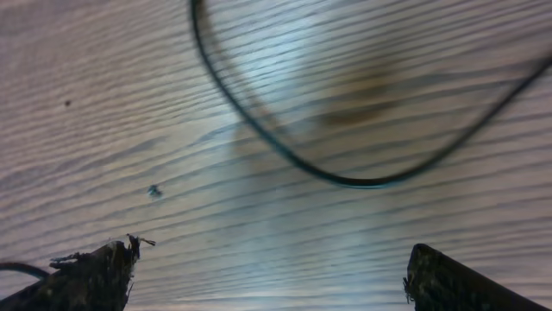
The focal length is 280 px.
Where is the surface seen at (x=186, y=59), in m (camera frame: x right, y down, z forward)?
(-0.049, -0.054, 0.157)

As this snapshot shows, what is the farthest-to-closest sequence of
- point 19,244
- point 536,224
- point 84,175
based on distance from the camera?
point 19,244, point 84,175, point 536,224

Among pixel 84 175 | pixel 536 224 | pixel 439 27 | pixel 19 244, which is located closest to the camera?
pixel 439 27

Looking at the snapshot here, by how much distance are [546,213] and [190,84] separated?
0.21m

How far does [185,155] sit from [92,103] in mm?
66

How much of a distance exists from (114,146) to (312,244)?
0.14m

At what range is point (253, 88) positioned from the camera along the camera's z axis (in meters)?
0.16

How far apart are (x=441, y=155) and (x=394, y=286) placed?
0.09 m

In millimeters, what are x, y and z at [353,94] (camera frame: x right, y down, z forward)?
(42, -32, 149)

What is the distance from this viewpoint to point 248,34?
148 millimetres

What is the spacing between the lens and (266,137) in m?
0.16

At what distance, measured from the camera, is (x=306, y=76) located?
0.15 metres

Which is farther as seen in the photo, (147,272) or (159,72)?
(147,272)

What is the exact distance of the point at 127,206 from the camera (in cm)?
19.3

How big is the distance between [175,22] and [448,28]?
13.9cm

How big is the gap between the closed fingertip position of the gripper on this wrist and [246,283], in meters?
0.12

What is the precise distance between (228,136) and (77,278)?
0.11 m

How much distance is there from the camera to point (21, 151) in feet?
0.63

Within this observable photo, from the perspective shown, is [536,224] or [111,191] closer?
[536,224]

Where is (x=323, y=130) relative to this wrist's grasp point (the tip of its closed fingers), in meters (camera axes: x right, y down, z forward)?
(0.028, -0.048, 0.062)

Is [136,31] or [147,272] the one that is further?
[147,272]

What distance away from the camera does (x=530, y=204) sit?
0.15 meters

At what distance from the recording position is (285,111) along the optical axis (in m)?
0.16

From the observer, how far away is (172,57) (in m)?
0.16

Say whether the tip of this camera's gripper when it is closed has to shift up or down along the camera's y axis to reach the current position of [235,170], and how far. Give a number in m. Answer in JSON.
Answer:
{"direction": "up", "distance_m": 0.025}

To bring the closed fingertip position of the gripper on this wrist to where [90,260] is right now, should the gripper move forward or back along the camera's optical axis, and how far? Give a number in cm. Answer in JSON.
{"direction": "back", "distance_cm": 2.0}

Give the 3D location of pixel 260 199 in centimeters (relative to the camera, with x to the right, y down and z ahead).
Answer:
(-0.8, 2.8, 17.6)
